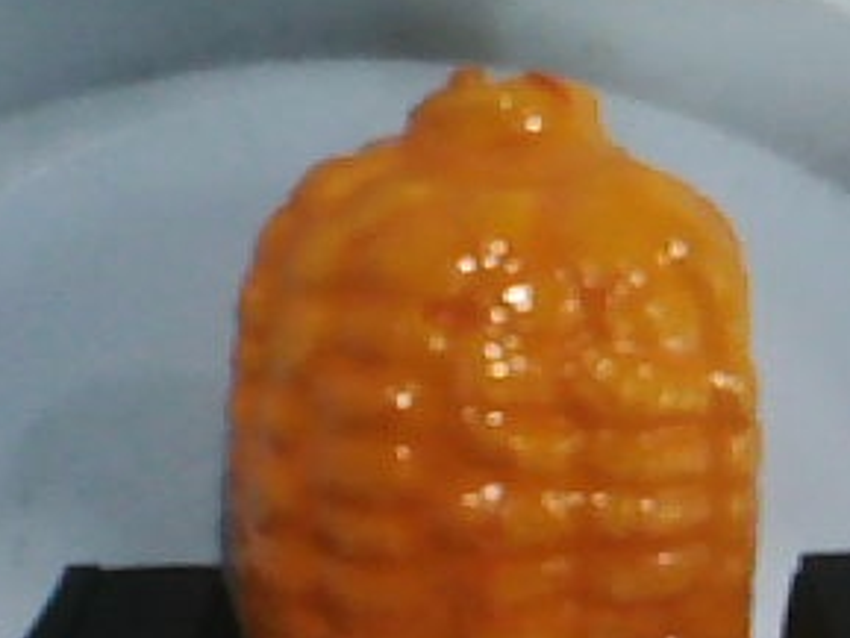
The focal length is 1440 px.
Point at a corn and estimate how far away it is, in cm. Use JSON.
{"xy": [498, 383], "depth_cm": 10.2}
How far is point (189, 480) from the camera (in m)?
0.143
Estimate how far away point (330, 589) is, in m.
0.106
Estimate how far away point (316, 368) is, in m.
0.106
